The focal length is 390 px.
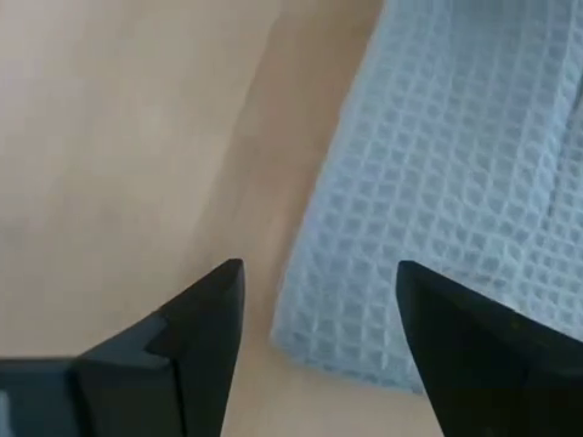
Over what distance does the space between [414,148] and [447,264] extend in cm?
4.6

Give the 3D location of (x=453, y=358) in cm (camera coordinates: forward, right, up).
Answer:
(7.7, 3.1, -2.7)

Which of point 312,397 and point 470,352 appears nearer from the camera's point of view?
point 470,352

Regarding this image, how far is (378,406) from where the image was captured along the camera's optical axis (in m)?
0.149

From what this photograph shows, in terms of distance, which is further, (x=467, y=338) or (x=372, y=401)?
(x=372, y=401)

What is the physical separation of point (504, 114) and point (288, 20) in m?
0.098

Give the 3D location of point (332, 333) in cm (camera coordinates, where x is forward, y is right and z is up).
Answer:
(14.0, 1.4, -4.1)

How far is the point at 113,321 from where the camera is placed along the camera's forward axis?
13.1 cm

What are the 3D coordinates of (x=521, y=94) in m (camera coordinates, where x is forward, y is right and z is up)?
(0.167, 0.096, 0.052)

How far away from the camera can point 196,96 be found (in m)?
0.150

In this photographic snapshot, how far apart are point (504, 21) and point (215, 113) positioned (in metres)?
0.129

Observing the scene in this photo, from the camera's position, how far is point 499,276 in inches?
6.11

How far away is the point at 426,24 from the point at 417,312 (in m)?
0.130

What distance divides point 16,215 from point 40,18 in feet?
0.240

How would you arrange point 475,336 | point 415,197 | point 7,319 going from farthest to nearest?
1. point 415,197
2. point 7,319
3. point 475,336

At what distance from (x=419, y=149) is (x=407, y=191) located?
0.018 m

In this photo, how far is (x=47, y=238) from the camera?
0.129 metres

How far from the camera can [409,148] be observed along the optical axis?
156 mm

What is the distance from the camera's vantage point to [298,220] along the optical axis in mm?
152

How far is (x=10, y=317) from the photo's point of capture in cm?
12.3

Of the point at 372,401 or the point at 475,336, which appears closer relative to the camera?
the point at 475,336

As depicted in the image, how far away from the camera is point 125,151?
140mm

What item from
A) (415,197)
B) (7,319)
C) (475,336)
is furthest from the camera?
(415,197)
